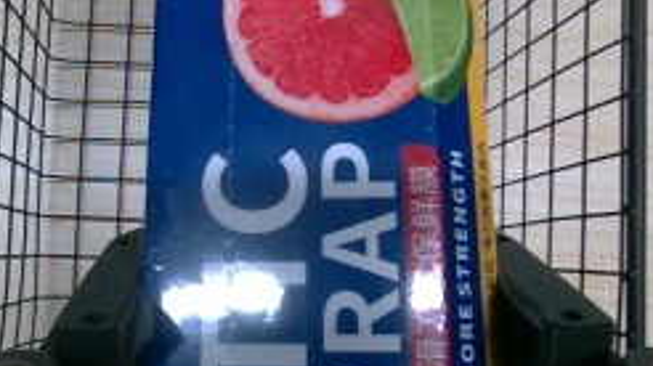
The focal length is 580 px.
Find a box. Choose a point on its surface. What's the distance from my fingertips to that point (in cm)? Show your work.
Where the fingertips would meet: at (304, 263), depth ≈ 11.2 cm
Box: at (314, 311), depth ≈ 6.7 cm
Forward = object depth - fingertip depth = 6.7 - 11.2 = -4.5 cm
Right of the fingertips ≈ -0.3 cm
Down from the fingertips ≈ 0.3 cm
Straight-line distance = √(forward² + right² + down²) = √((-4.5)² + (-0.3)² + 0.3²) = 4.5 cm
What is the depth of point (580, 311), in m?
0.07
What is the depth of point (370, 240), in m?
0.07
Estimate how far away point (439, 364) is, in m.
0.07
